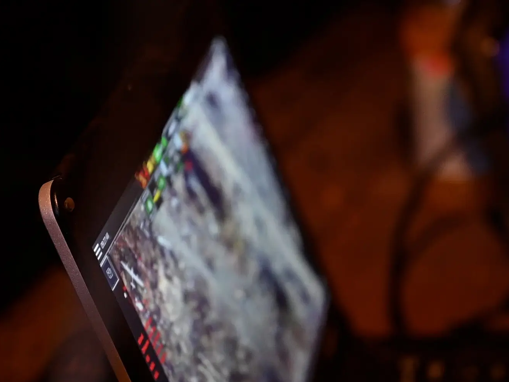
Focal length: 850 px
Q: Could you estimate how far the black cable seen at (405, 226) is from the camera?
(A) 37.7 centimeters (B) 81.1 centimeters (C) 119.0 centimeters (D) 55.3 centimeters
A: B
